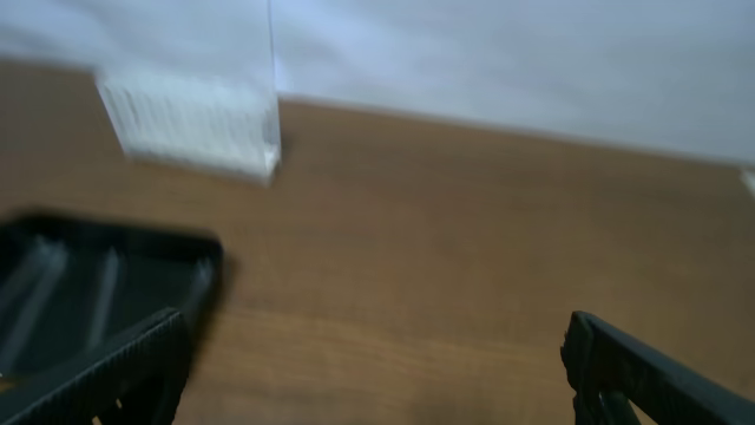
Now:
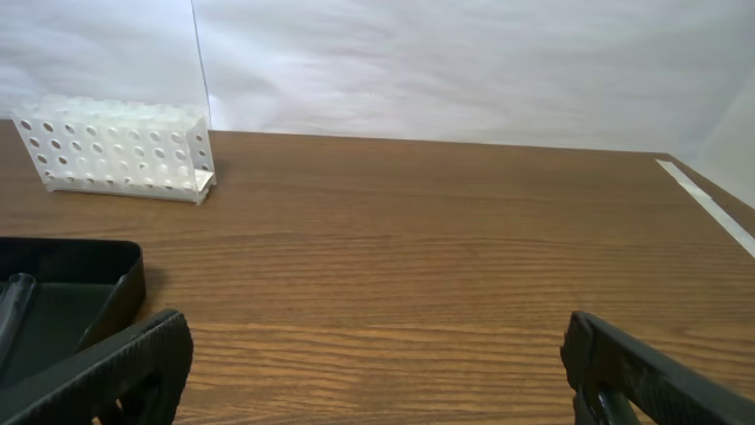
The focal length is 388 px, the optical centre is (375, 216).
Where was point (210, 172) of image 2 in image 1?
[277, 151]
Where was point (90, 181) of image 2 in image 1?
[166, 155]
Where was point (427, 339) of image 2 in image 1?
[482, 354]
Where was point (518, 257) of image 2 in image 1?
[577, 274]
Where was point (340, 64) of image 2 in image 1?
[411, 39]
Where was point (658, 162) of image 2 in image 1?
[744, 173]
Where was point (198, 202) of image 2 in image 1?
[266, 185]
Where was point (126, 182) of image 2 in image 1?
[199, 159]
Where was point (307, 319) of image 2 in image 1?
[369, 320]
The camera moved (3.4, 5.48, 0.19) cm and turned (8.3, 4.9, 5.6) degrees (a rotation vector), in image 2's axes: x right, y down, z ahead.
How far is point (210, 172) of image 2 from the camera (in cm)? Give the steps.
In image 1: (277, 151)
Lens distortion: small
Corrected for the turn = (277, 151) rotated by (-8.3, -4.9, -5.6) degrees = (239, 218)
Shift in y = 218 - 172 = 46 px
Pixels from centre = 218 - 216 = 2 px
Depth = (focal length · move down - pixels from centre · move ahead) / shift = (388 · 5.48 - 2 · 0.19) / 46 = (2126.24 - 0.38) / 46 = 2125.86 / 46 = 46.2 cm
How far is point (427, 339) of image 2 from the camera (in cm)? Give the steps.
In image 1: (482, 354)
Lens distortion: small
Corrected for the turn = (482, 354) rotated by (-8.3, -4.9, -5.6) degrees = (469, 407)
Shift in y = 407 - 339 = 68 px
Pixels from centre = 407 - 216 = 191 px
Depth = (focal length · move down - pixels from centre · move ahead) / shift = (388 · 5.48 - 191 · 0.19) / 68 = (2126.24 - 36.29) / 68 = 2089.95 / 68 = 30.7 cm
